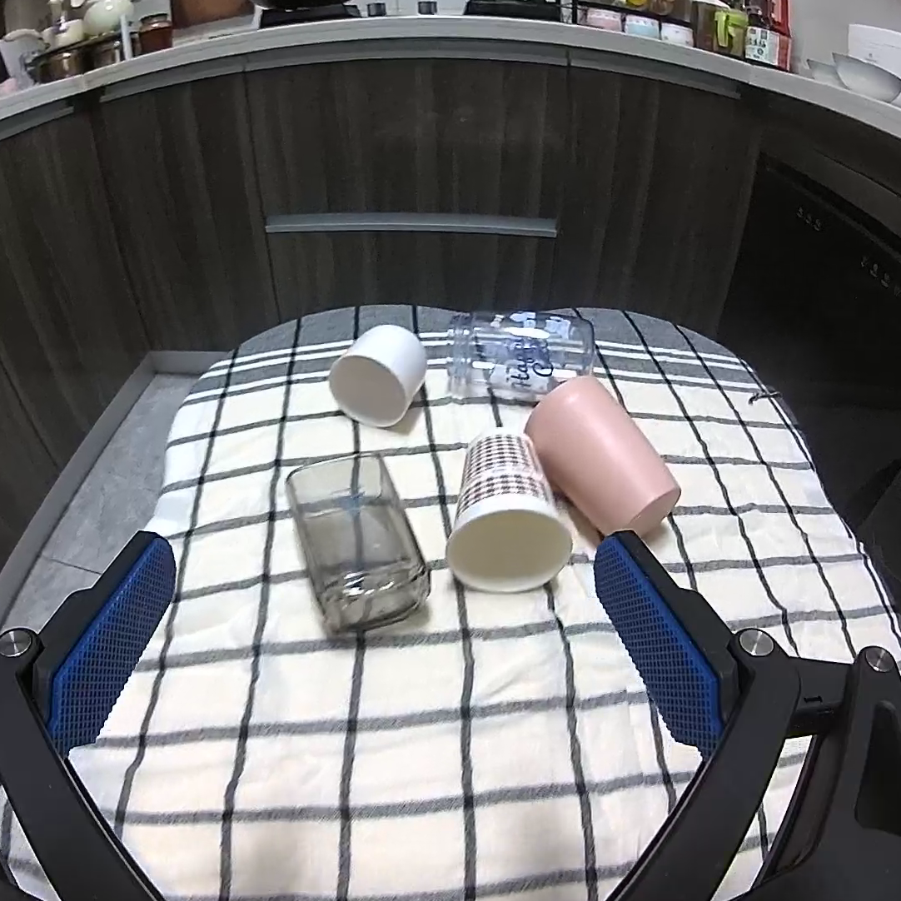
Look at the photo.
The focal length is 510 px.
Seen from the reverse side of a transparent slide of this photo, which side of the pink cup at (596, 455) is the white cup at (374, 383) on: right or left?
Options: left | right
right

A person facing toward the camera: which side of the white cup at (374, 383) is the pink cup at (596, 455) on for them, left or right?
Options: left | right
left

